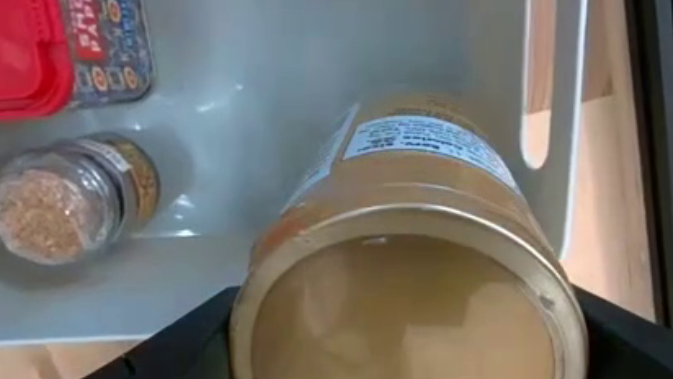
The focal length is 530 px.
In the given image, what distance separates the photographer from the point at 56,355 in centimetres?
23.6

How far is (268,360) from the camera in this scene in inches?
3.42

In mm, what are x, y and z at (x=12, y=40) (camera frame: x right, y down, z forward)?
(-77, -35, 130)

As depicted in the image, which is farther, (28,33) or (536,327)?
(28,33)

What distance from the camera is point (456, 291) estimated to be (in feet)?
0.262

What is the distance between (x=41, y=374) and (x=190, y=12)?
17.2cm

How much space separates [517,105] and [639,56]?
0.056m

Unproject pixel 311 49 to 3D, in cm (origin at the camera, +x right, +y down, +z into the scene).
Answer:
(-1.0, -5.5, 21.6)

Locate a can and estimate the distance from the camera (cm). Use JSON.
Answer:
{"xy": [407, 317], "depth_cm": 8.2}

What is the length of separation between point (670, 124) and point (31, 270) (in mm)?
247

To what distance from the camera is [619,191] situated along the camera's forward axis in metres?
0.229

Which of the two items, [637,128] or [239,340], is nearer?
[239,340]

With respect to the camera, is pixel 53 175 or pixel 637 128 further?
pixel 637 128

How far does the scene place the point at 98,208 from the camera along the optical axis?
0.167 m

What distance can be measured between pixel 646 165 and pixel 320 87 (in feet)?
0.473

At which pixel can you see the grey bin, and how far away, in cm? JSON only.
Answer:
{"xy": [325, 31], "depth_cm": 21.5}

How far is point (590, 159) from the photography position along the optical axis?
22.6cm

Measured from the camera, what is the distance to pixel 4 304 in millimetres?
160

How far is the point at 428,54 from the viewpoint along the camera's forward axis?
21.5 cm
